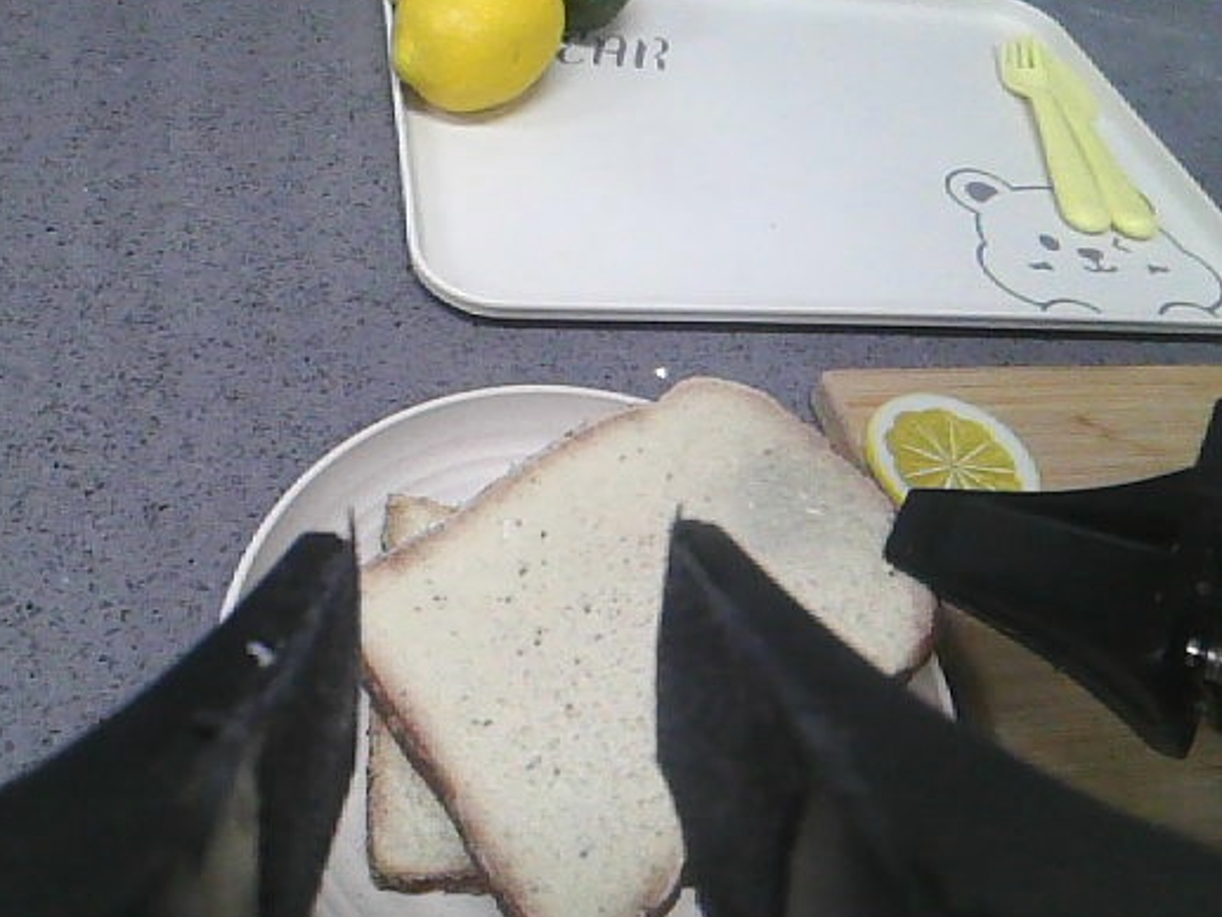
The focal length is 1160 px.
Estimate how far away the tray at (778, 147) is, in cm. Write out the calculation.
Actual size ≈ 37.3 cm
Edges: (399, 137), (1169, 153)
Size in the image = √((1169 - 399)² + (153 - 137)²) = 770 px
Distance = focal length × actual size / size in the image = 1160 × 37.3 / 770 = 56.2 cm
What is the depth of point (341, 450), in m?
0.340
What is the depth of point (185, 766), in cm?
7.3
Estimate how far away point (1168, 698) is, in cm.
24.5
